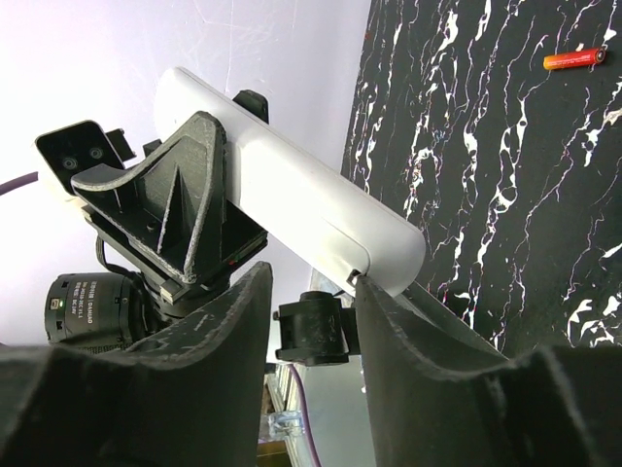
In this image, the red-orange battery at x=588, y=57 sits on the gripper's right.
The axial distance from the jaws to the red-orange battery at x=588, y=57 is 7.5 in.
